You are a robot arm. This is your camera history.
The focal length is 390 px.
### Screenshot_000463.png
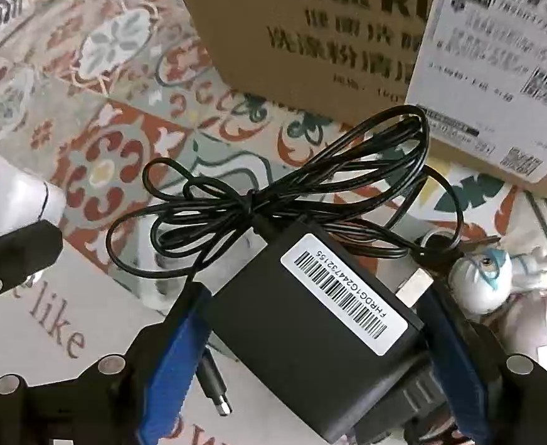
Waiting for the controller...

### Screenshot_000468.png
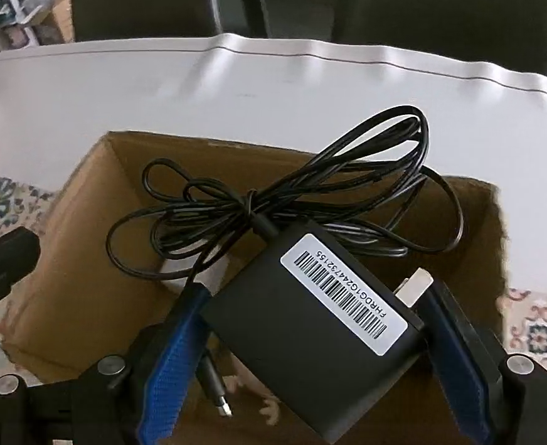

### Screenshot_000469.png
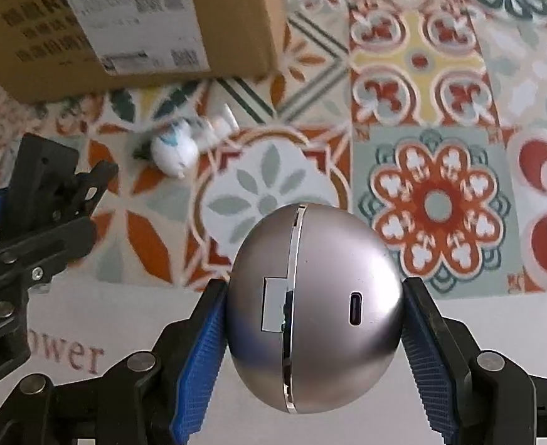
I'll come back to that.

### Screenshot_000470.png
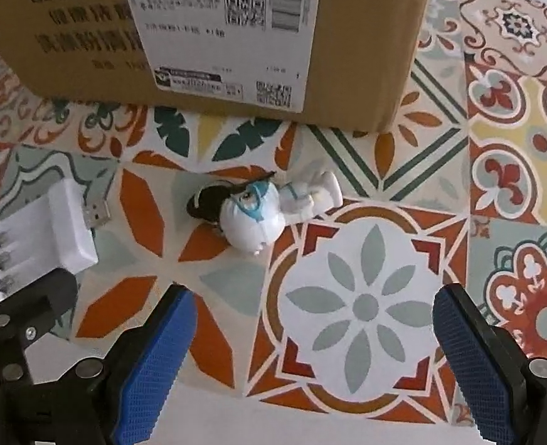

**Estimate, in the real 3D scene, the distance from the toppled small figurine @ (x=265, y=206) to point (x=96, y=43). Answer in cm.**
11.2 centimetres

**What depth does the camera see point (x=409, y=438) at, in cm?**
14.2 centimetres

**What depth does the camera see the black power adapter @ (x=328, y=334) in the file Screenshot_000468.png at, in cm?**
9.6 centimetres

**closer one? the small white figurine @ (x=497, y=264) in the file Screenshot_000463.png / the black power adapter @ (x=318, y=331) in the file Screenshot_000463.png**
The black power adapter

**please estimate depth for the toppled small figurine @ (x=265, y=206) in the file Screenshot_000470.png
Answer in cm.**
15.5 centimetres

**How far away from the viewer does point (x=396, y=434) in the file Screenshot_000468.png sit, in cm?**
23.6 centimetres

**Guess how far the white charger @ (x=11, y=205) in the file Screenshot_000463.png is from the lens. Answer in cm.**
12.1 centimetres

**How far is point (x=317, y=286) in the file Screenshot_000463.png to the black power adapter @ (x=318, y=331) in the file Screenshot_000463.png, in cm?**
1.2 centimetres

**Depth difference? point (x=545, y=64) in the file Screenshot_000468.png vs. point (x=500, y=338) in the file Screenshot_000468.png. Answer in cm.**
34.6 centimetres

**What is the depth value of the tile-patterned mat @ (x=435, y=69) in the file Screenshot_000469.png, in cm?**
21.9 centimetres

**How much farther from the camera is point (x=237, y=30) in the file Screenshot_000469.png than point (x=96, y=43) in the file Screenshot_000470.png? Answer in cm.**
3.9 centimetres

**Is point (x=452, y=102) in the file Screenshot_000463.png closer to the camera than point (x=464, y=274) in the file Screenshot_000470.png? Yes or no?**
Yes

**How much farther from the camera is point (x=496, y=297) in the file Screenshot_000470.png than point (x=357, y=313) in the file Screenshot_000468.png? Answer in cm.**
5.9 centimetres

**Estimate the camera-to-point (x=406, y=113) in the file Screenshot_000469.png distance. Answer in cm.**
21.3 centimetres

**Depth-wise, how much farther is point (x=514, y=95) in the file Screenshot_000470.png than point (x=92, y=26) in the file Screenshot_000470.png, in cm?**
4.4 centimetres

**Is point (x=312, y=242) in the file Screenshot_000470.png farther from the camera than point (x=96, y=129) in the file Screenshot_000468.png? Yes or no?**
No

